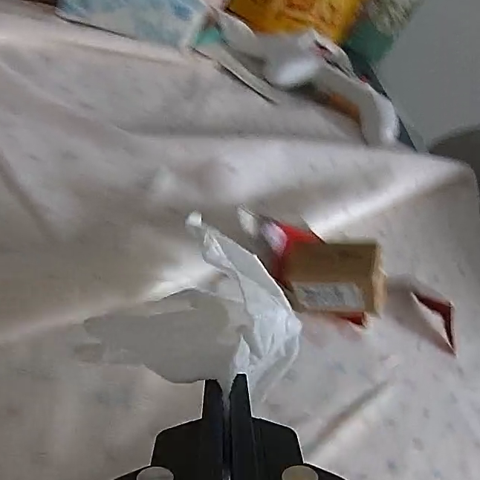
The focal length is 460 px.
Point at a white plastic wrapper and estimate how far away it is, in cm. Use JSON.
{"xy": [189, 336], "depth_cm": 14.0}
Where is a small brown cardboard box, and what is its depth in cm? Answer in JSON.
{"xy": [333, 279], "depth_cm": 22.0}
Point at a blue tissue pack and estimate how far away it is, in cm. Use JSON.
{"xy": [152, 10], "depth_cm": 37.8}
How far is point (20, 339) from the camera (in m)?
0.173
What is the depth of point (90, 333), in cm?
18.7
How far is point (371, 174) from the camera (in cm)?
34.7
